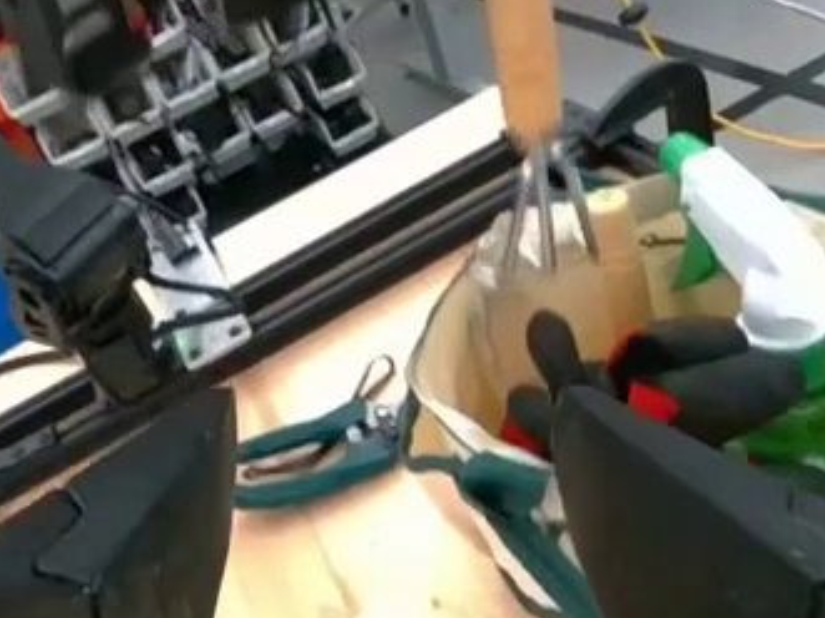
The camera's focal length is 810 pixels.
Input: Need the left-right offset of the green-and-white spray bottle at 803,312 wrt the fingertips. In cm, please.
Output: 13.1 cm to the right
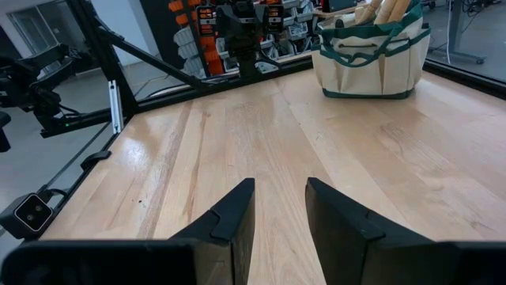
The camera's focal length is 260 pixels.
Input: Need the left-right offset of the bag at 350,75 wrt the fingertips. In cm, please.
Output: 15.3 cm to the right
